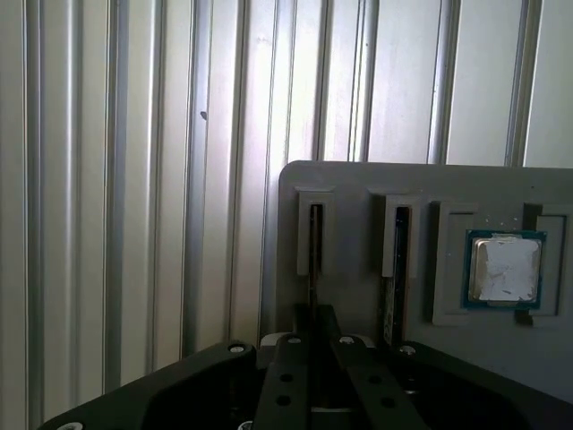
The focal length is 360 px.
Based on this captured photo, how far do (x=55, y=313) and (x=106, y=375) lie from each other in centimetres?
4.1

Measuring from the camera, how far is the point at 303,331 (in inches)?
5.20

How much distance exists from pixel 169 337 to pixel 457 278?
0.475ft

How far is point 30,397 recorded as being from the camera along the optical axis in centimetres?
18.4

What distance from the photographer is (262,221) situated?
0.579ft

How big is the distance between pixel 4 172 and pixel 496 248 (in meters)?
0.24

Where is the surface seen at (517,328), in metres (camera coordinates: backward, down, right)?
(-0.174, 0.054, 0.115)

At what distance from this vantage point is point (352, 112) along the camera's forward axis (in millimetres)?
172

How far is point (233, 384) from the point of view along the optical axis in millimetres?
104

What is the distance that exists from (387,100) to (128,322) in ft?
0.56

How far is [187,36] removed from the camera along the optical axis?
16.9 centimetres

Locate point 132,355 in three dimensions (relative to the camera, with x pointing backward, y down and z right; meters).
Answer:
(-0.182, 0.071, -0.081)

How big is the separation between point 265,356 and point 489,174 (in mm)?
134

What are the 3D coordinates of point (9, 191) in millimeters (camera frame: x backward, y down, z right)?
(-174, -14, -138)

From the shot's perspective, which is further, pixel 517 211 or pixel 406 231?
pixel 517 211

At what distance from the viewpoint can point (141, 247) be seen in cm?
17.7

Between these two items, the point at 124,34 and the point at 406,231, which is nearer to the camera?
the point at 406,231

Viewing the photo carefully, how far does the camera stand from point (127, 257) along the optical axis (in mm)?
178

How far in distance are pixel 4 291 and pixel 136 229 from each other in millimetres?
76

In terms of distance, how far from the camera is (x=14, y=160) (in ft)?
0.57
